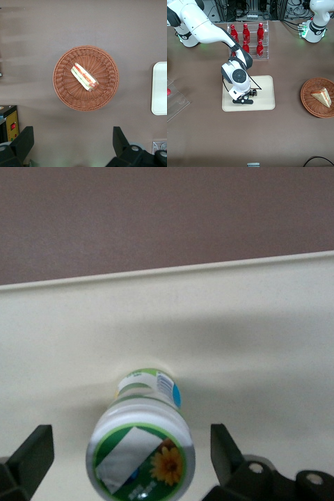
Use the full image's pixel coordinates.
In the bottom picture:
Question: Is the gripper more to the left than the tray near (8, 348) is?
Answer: No.

